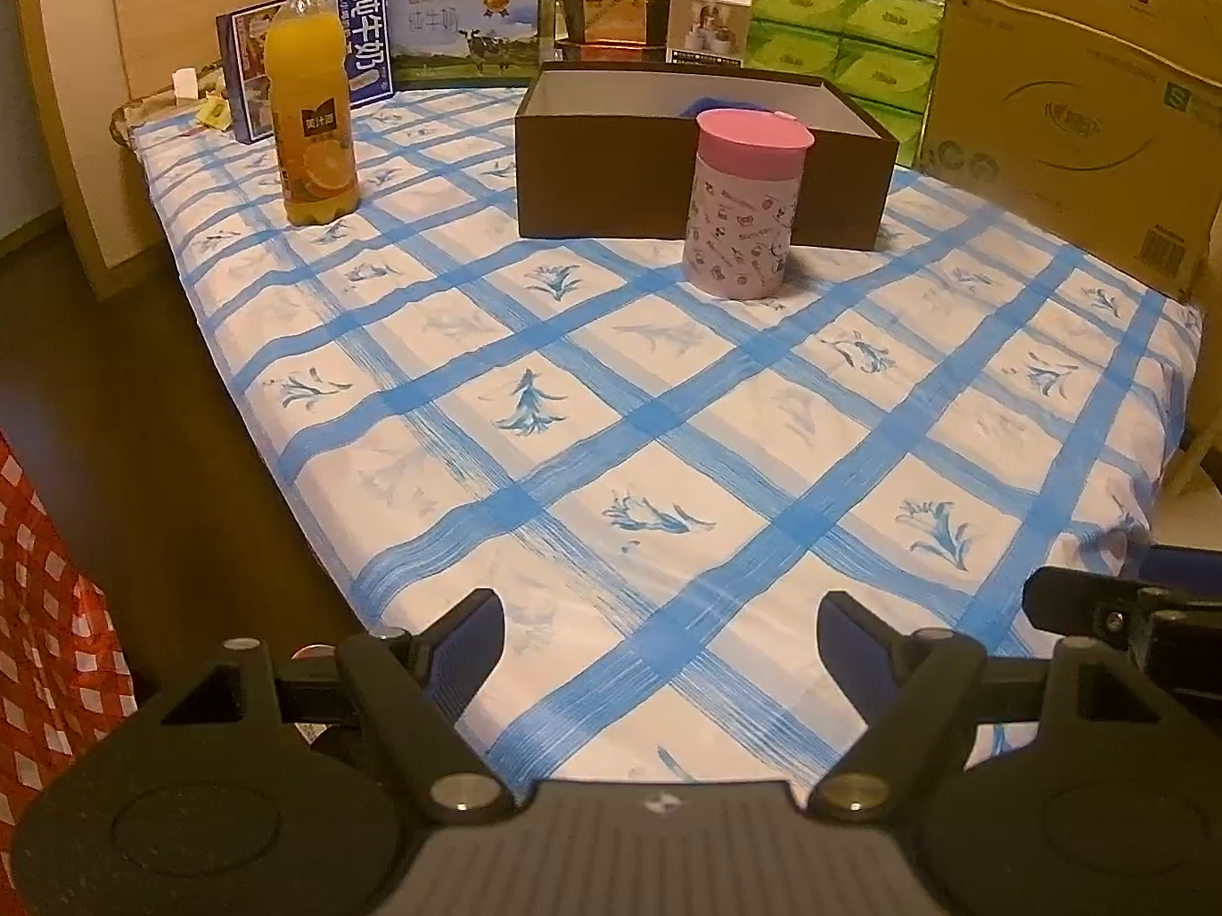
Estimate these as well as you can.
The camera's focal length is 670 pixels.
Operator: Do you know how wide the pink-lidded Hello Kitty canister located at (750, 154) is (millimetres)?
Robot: 80 millimetres
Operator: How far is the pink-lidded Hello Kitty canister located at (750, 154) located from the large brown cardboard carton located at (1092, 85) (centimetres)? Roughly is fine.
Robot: 49 centimetres
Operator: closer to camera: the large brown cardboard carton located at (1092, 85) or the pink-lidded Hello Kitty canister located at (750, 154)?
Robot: The pink-lidded Hello Kitty canister
